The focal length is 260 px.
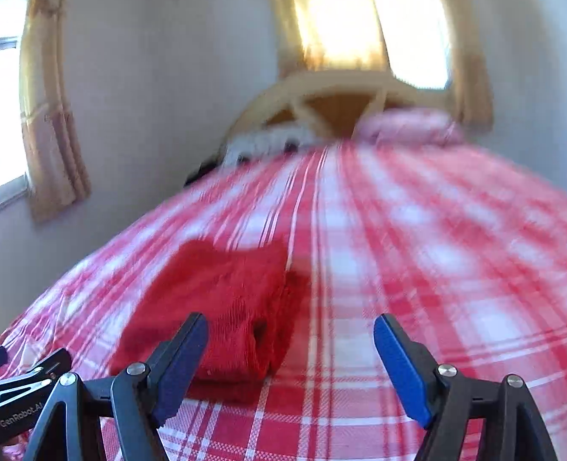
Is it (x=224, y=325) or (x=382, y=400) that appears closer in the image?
(x=382, y=400)

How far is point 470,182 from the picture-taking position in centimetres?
61.7

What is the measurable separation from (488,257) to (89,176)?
5.930 feet

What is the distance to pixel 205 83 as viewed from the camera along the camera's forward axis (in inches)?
70.06

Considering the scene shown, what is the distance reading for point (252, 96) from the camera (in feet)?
5.82

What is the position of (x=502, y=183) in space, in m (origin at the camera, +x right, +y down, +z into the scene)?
(0.674, -0.157, 0.586)

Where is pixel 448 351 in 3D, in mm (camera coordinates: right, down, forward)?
(163, 118, 199)

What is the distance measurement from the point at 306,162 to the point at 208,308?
0.98m

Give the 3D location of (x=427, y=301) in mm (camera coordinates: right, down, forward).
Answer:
(174, 84, 273)

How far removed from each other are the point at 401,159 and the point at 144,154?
1.75 m

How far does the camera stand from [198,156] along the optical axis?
203.2 cm

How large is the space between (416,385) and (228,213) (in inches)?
25.24

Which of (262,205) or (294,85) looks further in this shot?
(294,85)

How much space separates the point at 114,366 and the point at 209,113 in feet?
6.63

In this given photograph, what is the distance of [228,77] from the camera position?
173.6 cm

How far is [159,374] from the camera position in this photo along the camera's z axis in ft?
0.22

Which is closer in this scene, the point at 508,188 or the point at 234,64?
the point at 508,188

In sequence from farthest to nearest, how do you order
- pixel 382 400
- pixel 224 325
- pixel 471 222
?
pixel 471 222 → pixel 224 325 → pixel 382 400

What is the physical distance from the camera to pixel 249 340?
20.5 centimetres

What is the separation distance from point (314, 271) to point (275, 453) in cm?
25.9

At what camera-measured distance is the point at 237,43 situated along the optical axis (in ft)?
5.27

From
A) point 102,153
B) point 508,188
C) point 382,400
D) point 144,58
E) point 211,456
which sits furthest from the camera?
point 144,58

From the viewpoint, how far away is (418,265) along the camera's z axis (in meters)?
0.34
